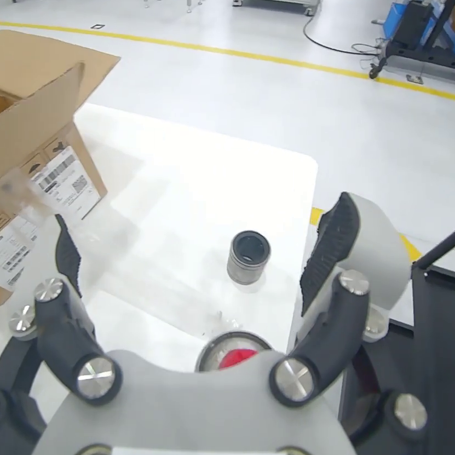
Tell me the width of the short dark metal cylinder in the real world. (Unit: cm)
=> About 4.8 cm.
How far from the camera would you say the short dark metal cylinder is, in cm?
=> About 33.0 cm.
